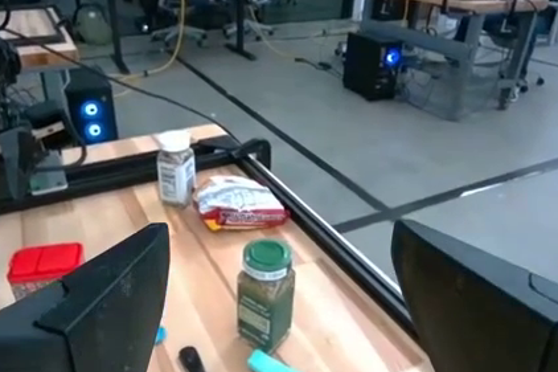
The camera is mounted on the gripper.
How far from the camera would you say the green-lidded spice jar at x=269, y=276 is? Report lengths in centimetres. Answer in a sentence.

The camera depth at the green-lidded spice jar at x=269, y=276 is 37.7cm.

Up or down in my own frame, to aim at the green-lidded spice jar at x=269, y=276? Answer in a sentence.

In this camera frame, the fingers aim at the green-lidded spice jar at x=269, y=276 once they move down.

